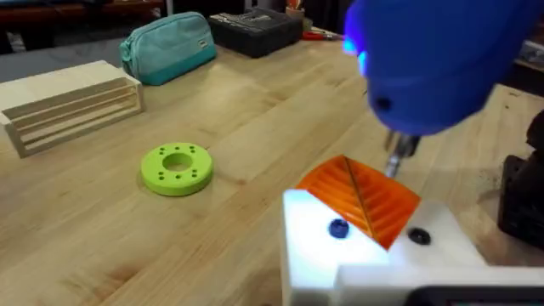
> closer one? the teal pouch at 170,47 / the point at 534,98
teal pouch at 170,47
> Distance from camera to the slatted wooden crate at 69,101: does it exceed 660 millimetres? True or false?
False.
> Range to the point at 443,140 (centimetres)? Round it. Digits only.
55
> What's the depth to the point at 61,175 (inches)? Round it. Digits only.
15
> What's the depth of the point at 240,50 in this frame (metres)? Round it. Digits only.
0.76
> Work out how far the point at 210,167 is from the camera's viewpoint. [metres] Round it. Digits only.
0.40
